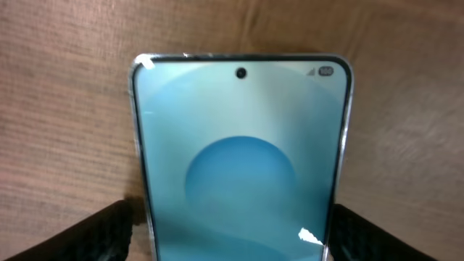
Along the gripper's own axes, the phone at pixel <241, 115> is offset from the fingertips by 4 millimetres right, 43 millimetres up and 1 millimetre forward.
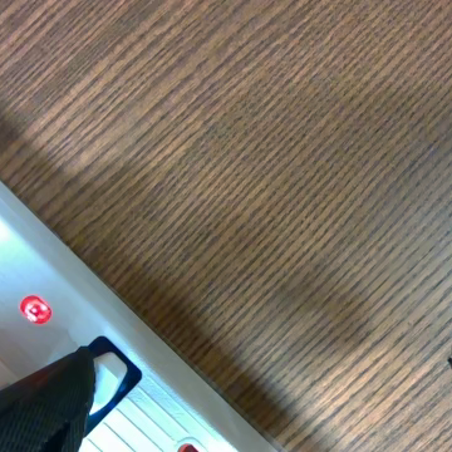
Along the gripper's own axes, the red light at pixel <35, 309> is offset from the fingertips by 61 millimetres left, 11 millimetres up and 10 millimetres forward.
